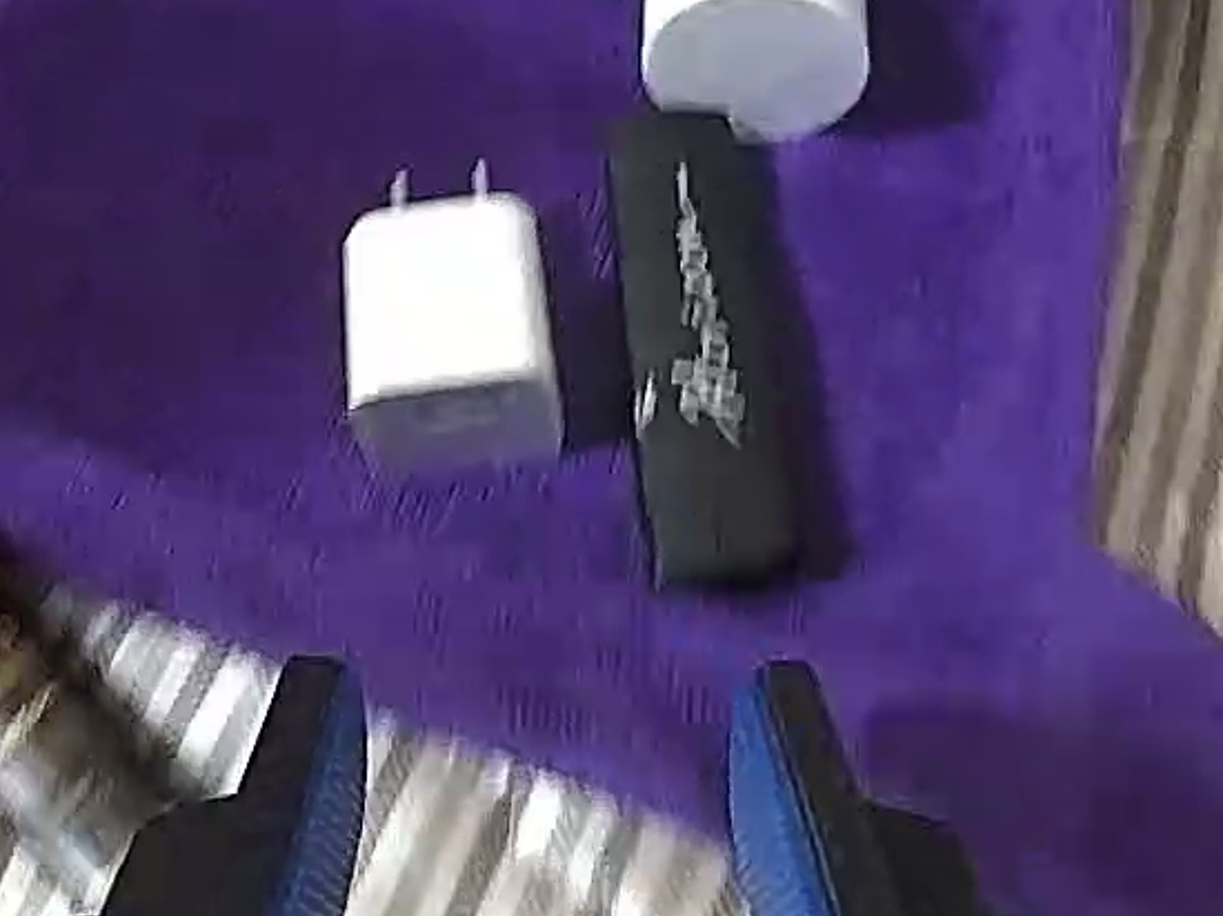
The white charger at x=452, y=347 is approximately 2.8 cm in width.
